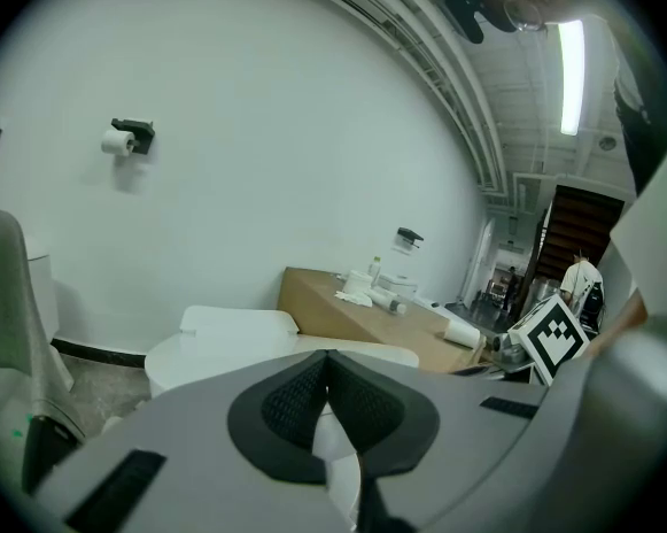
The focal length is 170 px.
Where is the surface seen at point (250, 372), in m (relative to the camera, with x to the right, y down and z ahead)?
(-0.042, 0.055, 0.076)

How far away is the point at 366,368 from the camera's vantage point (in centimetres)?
8.5

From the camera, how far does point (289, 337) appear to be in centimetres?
55.4

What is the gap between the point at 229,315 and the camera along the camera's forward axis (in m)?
0.536

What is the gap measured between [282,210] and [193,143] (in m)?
0.489

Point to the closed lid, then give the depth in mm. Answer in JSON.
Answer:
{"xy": [234, 337], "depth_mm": 451}

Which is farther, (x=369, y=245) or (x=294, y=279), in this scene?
(x=369, y=245)

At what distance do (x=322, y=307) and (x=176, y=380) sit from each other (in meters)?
0.447

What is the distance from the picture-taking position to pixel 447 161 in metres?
1.551

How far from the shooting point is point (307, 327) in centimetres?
60.4

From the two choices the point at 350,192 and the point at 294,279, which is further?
the point at 350,192

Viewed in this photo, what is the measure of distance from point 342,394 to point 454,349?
19.73 inches

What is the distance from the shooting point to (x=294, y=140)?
2.313 feet

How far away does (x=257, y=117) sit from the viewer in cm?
57.8

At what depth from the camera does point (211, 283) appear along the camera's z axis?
67.3 centimetres

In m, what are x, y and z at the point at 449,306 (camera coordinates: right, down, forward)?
(2.088, 0.709, 2.795)

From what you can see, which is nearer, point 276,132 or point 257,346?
point 257,346

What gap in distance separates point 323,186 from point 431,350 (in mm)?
844
